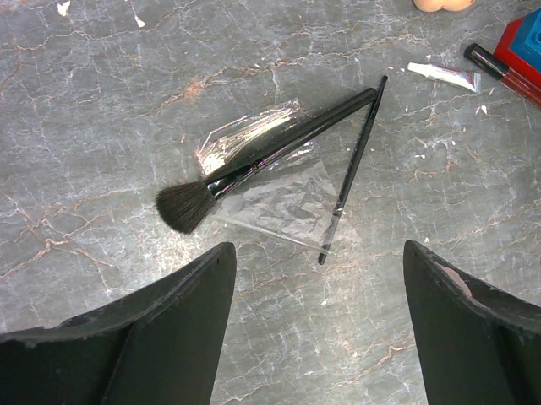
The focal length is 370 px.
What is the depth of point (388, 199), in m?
0.32
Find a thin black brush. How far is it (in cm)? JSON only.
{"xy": [360, 148], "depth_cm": 30.1}
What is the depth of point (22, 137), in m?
0.25
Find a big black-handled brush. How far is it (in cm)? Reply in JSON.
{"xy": [186, 202], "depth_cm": 26.5}
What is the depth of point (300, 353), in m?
0.32
